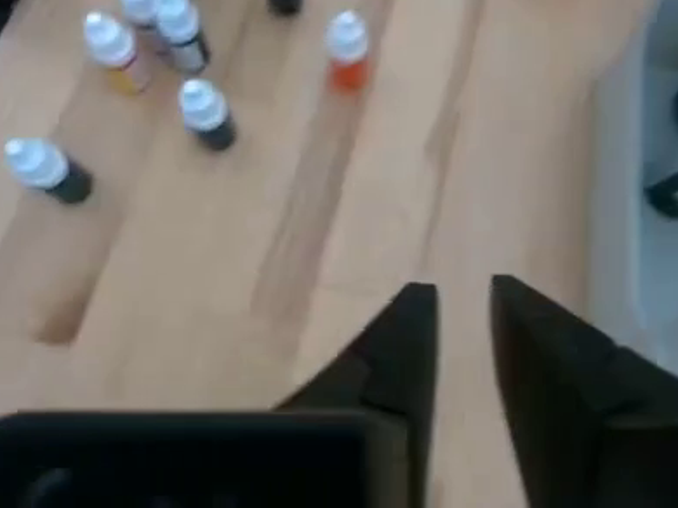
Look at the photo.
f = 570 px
To be in line with the dark food coloring bottle located at x=42, y=167, the fingertips should slide 157 millimetres to the left.
The gripper is lined up with the tiny white-capped plastic bottle located at x=112, y=42 once it moves 139 millimetres to the left and 34 millimetres up.
The approach depth from the fingertips to the dark food coloring bottle located at x=42, y=167 is about 119 millimetres.
Along the tool axis, the tiny white-capped plastic bottle located at x=112, y=42 sits beyond the tool tip by 155 millimetres.
